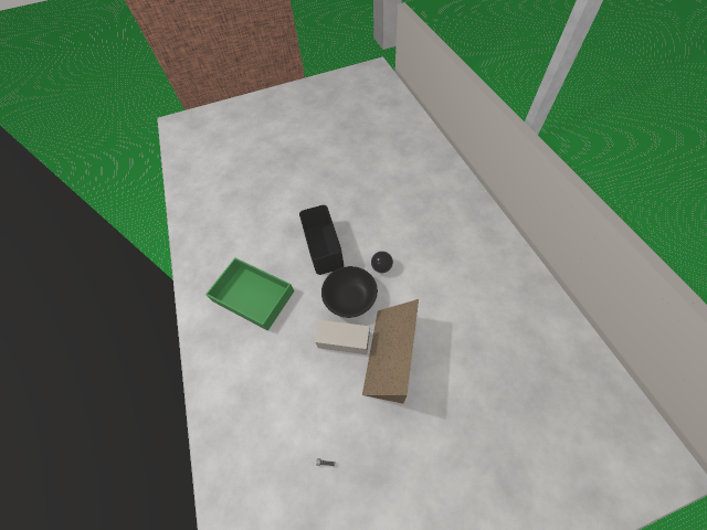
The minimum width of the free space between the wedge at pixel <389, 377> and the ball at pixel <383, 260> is 6.8 cm.
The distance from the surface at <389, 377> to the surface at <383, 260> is 19.9 cm.
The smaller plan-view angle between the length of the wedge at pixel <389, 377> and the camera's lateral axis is 78 deg.
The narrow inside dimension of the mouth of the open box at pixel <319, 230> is 5.2 cm.
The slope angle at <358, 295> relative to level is 1 deg.
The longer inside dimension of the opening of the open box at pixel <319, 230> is 11.1 cm.
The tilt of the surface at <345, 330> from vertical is 90 deg.
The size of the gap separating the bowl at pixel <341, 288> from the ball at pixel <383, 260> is 1.6 cm.
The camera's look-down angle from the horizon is 59 deg.
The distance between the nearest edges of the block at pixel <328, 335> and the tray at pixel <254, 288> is 8.0 cm.
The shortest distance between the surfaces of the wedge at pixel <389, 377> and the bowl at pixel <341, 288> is 1.8 cm.
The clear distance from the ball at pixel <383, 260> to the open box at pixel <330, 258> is 5.1 cm.
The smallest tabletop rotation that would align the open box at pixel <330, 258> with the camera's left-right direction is 74 deg.
